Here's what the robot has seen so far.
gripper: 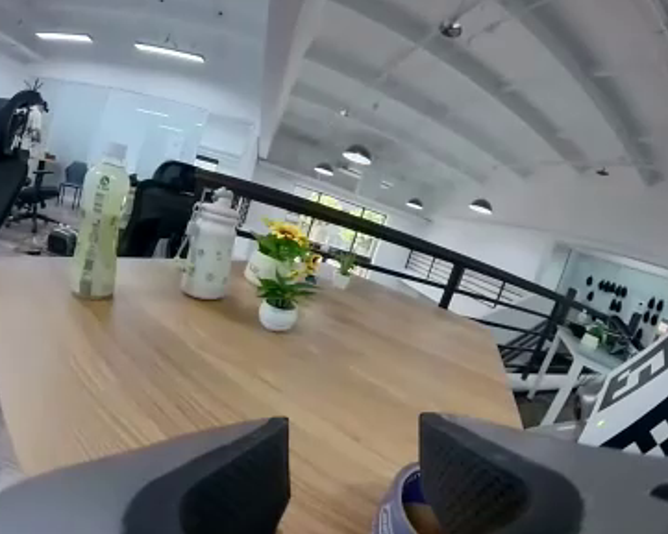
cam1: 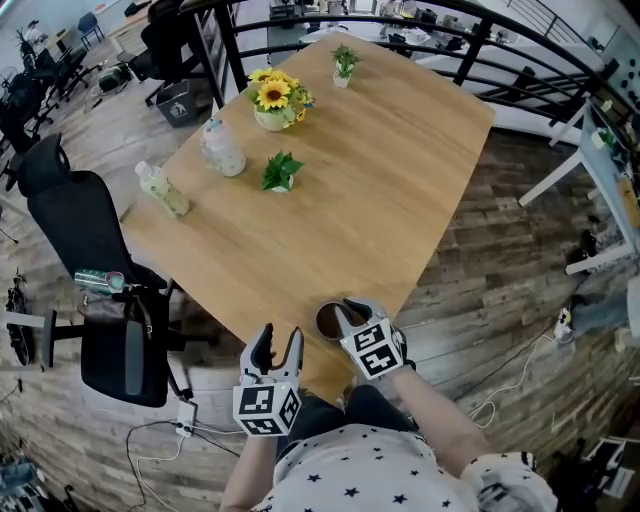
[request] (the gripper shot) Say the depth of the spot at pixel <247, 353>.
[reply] The depth at the spot at pixel <247, 353> is 1.1ft.
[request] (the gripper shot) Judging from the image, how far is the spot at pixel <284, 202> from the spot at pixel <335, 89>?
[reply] The estimated distance from the spot at pixel <335, 89> to the spot at pixel <284, 202> is 15.0ft.
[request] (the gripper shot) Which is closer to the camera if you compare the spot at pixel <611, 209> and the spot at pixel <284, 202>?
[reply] Comparing the spot at pixel <611, 209> with the spot at pixel <284, 202>, the nearer to the camera is the spot at pixel <284, 202>.
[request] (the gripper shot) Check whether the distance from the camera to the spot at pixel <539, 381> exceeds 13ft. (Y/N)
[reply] N.
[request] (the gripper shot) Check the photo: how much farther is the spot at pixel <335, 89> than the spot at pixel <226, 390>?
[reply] Depth-wise, the spot at pixel <335, 89> exceeds the spot at pixel <226, 390> by 14.7ft.
